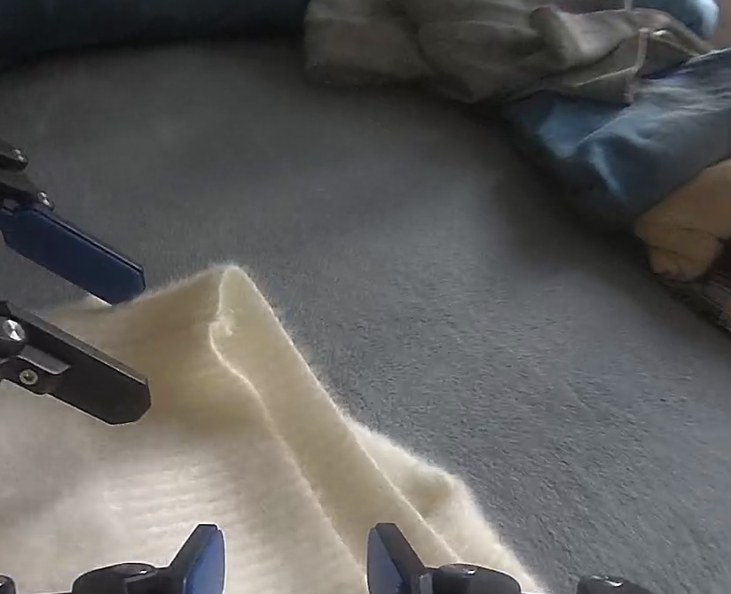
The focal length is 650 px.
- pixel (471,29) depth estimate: 48.9 centimetres
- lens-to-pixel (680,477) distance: 25.1 centimetres
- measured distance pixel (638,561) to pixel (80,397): 20.0 centimetres
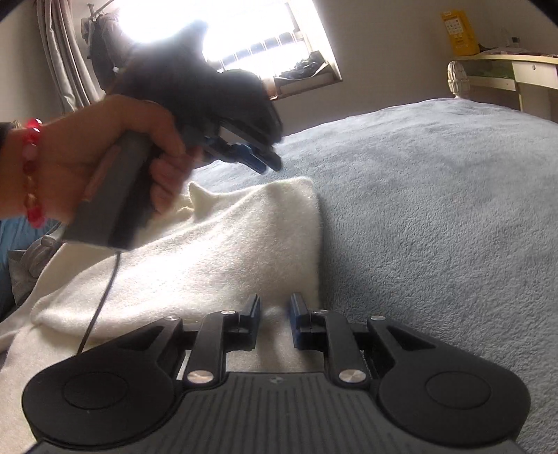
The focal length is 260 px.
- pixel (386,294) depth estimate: 14.2 centimetres
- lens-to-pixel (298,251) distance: 19.2 centimetres
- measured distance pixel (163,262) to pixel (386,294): 20.8 centimetres
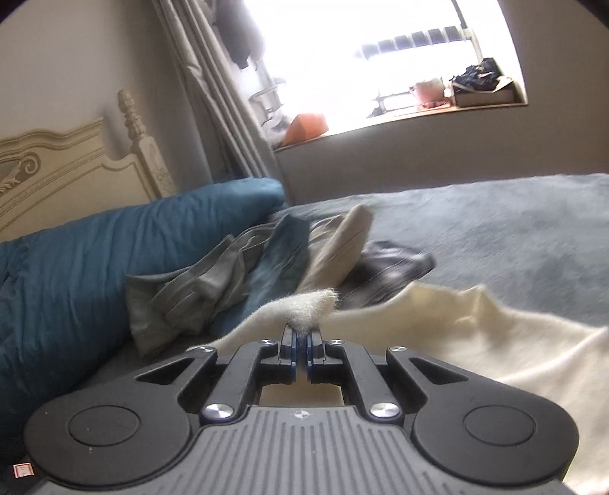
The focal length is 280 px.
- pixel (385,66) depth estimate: 159.9 centimetres
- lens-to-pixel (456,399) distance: 5.6 centimetres
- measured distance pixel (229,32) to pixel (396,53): 112.9 centimetres
